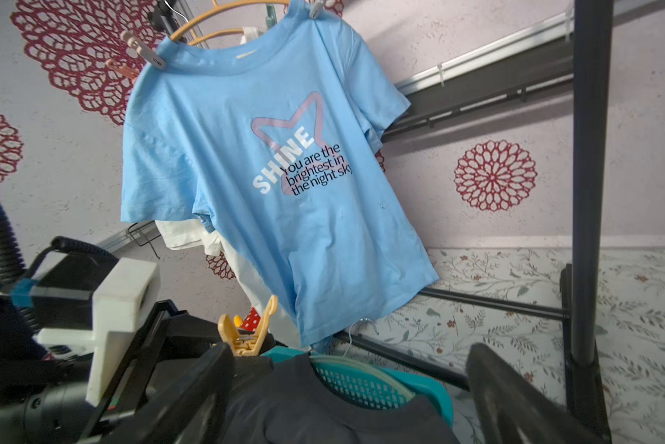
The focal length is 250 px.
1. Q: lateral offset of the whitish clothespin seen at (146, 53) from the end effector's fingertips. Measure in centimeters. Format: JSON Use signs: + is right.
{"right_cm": -27.9}
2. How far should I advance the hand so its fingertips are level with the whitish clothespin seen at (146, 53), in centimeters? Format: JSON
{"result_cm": 32.3}
